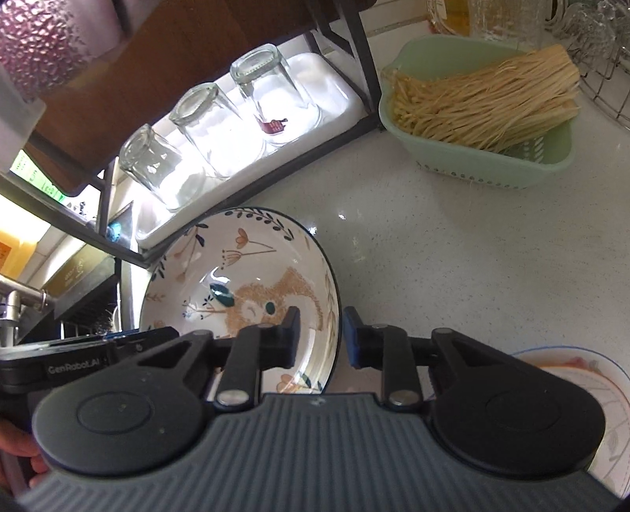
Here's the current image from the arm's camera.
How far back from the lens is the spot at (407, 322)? 180 millimetres
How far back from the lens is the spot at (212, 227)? 235 millimetres
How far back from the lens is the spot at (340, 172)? 242 millimetres
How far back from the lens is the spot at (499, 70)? 140 millimetres
